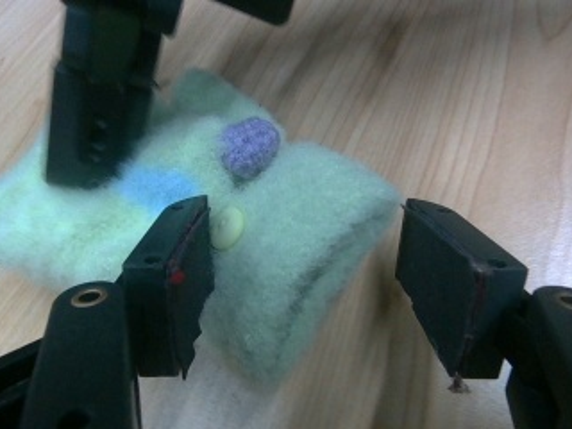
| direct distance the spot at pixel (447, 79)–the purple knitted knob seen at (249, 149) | 8 cm. |
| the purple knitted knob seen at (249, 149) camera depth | 12 cm. |
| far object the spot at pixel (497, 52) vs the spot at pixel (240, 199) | The spot at pixel (497, 52). |
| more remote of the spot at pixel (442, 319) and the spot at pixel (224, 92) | The spot at pixel (224, 92). |
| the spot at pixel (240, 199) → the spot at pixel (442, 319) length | 6 cm. |
